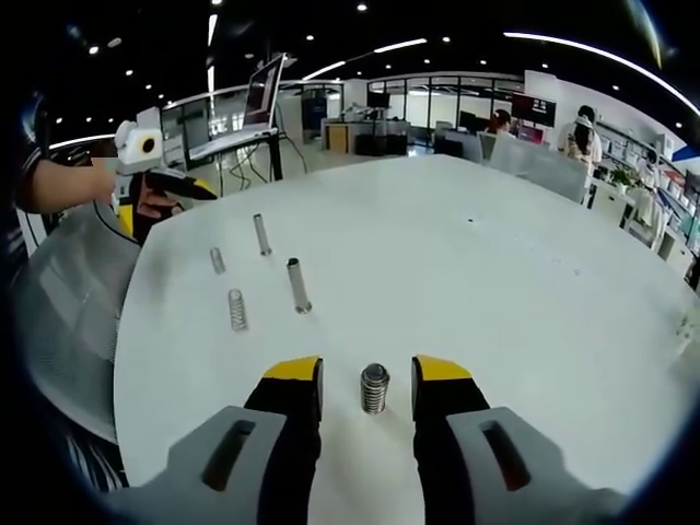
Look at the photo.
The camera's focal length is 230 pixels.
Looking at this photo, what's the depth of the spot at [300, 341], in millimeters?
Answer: Approx. 190 mm
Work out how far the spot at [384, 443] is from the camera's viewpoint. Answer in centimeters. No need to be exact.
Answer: Approx. 12 cm
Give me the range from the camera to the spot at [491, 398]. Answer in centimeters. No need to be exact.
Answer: Approx. 13 cm
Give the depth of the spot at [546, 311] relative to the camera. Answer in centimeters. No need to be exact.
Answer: Approx. 20 cm
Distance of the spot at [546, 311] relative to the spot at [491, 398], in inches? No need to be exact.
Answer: Approx. 5 in
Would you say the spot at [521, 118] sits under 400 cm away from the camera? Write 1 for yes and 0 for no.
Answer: 1
